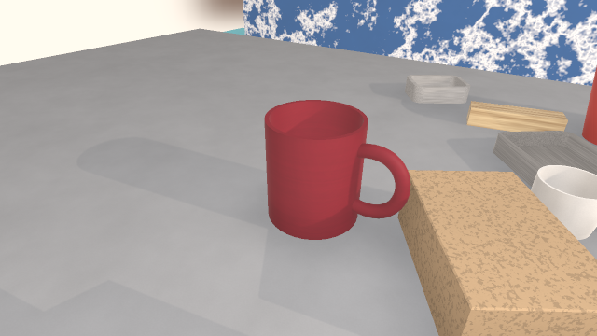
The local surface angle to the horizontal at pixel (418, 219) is 90°.
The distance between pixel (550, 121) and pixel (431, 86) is 14.9 centimeters.
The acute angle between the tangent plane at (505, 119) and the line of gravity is 0°.
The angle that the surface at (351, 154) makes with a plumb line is 0°.
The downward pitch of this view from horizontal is 30°.
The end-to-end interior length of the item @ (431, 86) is 6.8 centimeters.
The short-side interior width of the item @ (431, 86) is 5.0 centimeters.
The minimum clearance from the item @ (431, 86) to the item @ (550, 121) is 5.1 centimeters.
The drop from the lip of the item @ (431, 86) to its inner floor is 1.8 centimeters.
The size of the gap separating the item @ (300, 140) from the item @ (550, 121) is 22.4 centimeters.
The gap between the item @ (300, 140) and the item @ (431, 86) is 25.9 centimeters.
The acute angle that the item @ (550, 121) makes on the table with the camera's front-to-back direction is 69°.
